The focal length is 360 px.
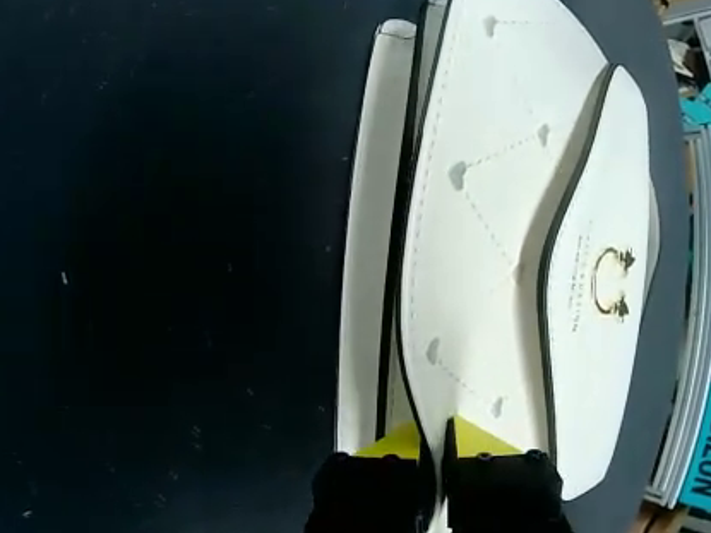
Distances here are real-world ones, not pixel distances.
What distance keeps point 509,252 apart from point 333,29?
0.103m

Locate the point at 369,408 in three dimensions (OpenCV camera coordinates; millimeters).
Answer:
(3, 50, 122)

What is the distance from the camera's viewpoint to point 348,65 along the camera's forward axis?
0.389ft

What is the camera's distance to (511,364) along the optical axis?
0.104 m

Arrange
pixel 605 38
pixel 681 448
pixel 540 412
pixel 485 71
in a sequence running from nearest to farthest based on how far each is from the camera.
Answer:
pixel 485 71
pixel 540 412
pixel 605 38
pixel 681 448

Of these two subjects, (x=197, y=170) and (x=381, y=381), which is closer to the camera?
(x=197, y=170)

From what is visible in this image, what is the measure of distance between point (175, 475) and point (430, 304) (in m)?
0.099

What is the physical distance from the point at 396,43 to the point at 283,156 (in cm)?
6.8

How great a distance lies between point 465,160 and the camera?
92 mm

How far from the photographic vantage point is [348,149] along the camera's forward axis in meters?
0.120

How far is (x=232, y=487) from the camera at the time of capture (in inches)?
3.98

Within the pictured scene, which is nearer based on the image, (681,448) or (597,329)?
(597,329)

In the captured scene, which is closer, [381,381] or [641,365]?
[381,381]

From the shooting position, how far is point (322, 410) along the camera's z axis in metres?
0.116

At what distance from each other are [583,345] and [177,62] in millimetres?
170

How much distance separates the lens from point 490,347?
0.101 meters

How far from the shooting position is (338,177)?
119 millimetres

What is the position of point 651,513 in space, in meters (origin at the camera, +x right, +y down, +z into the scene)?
(0.703, 0.634, 0.514)

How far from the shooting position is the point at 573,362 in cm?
10.7

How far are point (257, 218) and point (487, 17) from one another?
0.303ft

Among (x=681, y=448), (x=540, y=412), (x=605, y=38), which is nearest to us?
(x=540, y=412)

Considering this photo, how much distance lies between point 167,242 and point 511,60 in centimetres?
11.5

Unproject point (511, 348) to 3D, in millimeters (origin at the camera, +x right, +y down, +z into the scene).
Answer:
(48, 26, 103)
